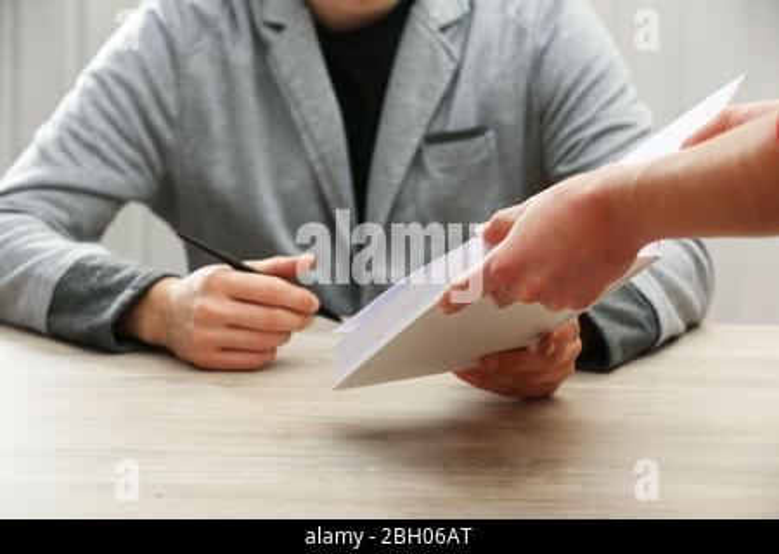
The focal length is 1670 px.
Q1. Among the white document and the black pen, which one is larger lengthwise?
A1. That would be the white document.

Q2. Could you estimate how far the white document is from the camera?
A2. Roughly 98.9 cm.

